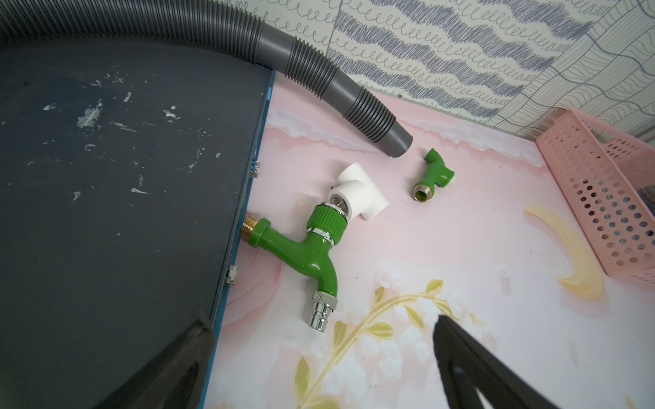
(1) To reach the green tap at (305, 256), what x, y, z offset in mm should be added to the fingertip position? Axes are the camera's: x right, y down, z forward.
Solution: (-17, 0, 121)
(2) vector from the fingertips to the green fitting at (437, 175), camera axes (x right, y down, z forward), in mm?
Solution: (168, -84, 245)
